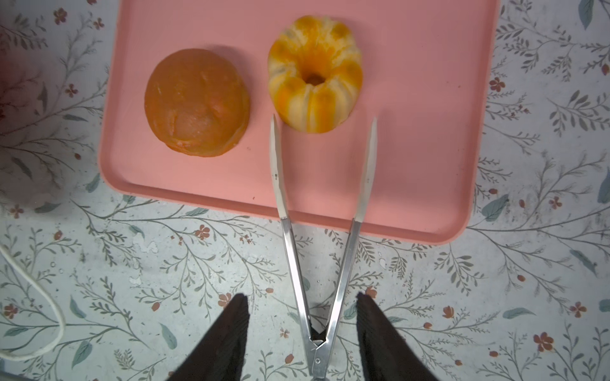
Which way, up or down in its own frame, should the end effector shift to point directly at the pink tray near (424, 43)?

Shift up.

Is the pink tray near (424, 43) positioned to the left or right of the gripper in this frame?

Hmm, right.

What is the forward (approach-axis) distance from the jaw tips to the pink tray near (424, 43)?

Approx. 195 millimeters.

